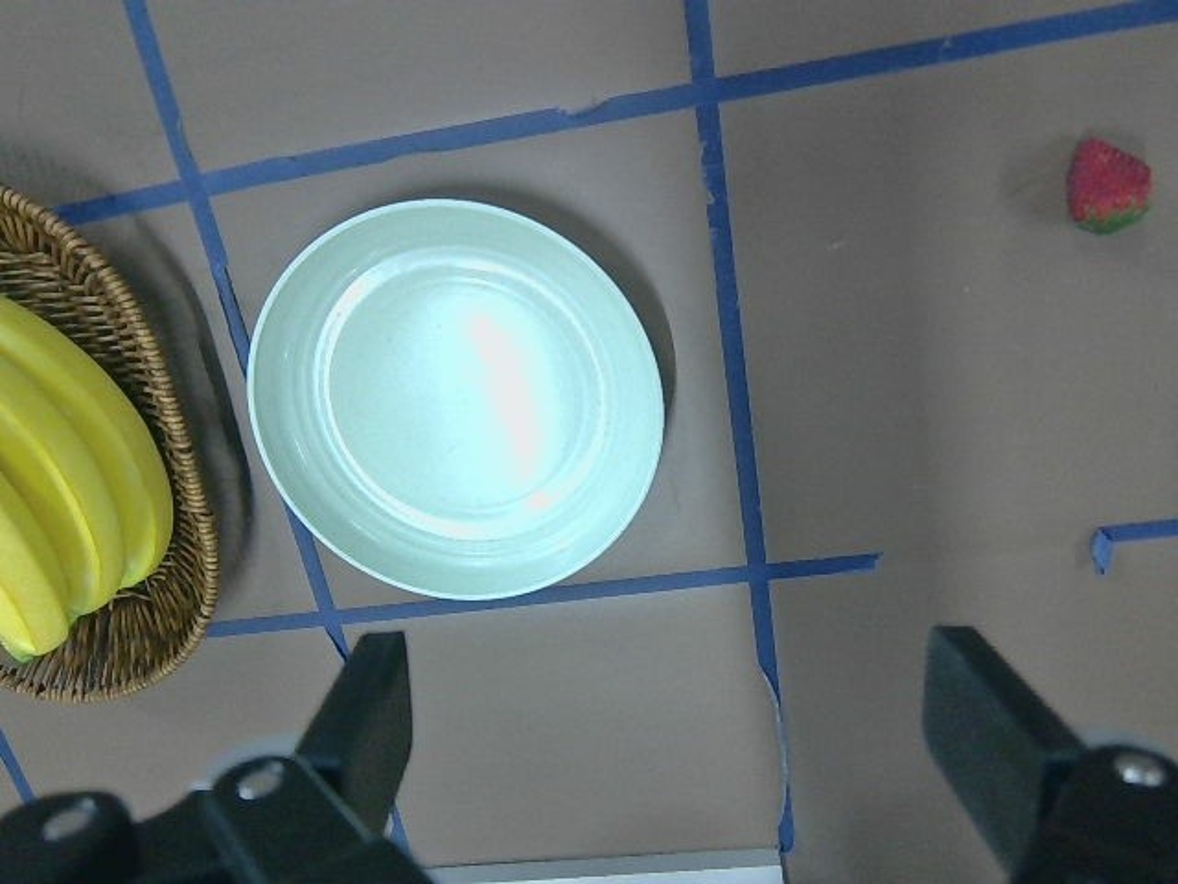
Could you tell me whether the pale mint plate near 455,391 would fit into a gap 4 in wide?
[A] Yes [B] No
B
